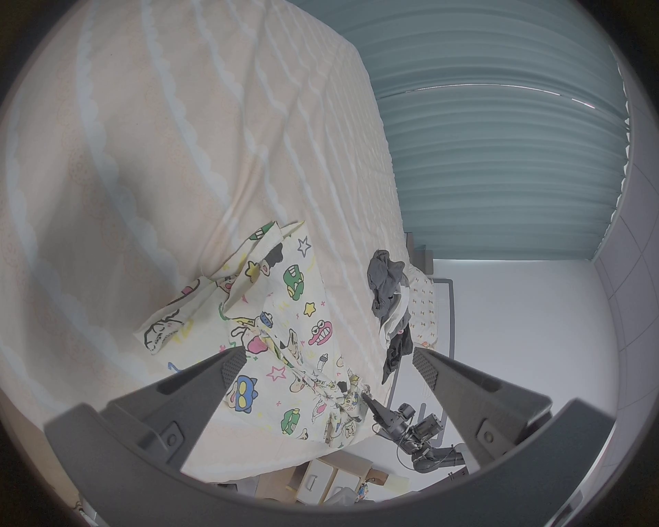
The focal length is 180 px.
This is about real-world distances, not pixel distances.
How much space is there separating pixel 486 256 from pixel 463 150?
1229 millimetres

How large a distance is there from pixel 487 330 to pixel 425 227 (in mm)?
1126

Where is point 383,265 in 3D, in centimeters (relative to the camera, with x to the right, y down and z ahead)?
(18.3, 0.4, 58.2)

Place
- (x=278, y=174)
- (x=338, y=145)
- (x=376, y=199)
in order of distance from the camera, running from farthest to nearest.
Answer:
(x=376, y=199) → (x=338, y=145) → (x=278, y=174)

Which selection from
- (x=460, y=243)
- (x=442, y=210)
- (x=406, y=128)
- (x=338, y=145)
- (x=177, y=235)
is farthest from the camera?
(x=460, y=243)

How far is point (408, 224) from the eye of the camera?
167.0 centimetres

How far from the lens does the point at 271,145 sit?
7.76 inches

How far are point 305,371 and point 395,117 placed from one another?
148.1 centimetres

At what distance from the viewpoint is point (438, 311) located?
1.46 m

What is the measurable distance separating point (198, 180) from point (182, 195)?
0.068 feet

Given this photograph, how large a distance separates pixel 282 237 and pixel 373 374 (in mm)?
698

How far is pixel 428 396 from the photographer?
1.02m

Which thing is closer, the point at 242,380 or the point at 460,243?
the point at 242,380

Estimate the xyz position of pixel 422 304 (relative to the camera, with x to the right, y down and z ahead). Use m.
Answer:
(0.794, 0.350, 1.391)

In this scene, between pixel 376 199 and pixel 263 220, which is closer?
pixel 263 220

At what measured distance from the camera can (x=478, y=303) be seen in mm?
1347

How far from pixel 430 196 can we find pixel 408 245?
0.57m

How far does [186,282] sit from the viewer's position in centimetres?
12.4

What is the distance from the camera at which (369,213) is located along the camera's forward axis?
0.56m

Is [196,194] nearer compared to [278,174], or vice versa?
[196,194]

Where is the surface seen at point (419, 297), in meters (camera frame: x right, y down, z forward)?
(0.771, 0.288, 1.399)

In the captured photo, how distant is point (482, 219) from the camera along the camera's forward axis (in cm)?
129.0

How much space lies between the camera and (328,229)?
1.097 feet
